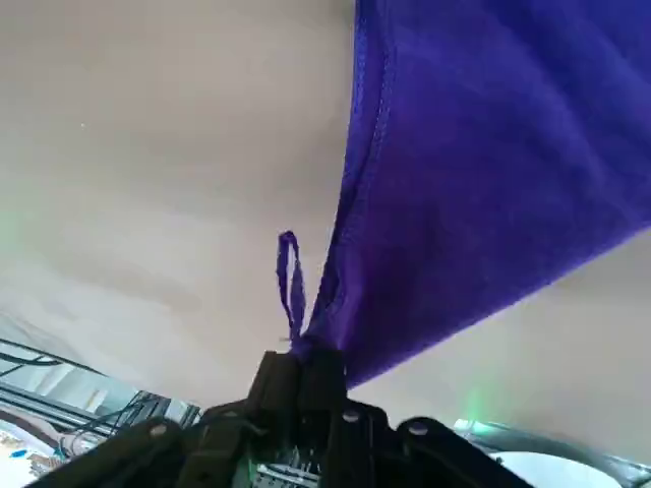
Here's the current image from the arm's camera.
Going straight from the spot at 591,314 to the dark purple towel at 487,184 covers 14 centimeters.
The dark purple towel at 487,184 appears at a camera distance of 21 centimeters.
Of the spot at 570,40 and the spot at 591,314, the shallower in depth is the spot at 570,40.
The estimated depth of the spot at 85,166 from the camera is 32 centimeters.
The distance from the camera to the spot at 591,18 is 16 centimeters.
Relative to the camera, the spot at 208,229 sits at a depth of 33 centimeters.
Seen from the camera, the spot at 142,39 lies at a depth of 23 centimeters.
